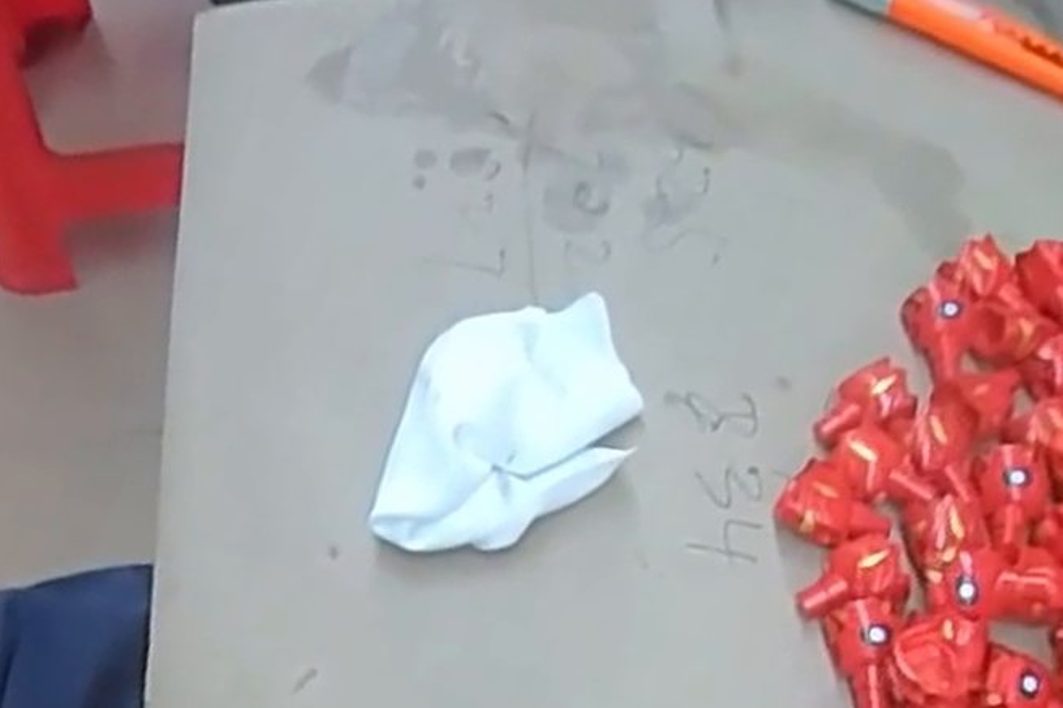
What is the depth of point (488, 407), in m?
0.306
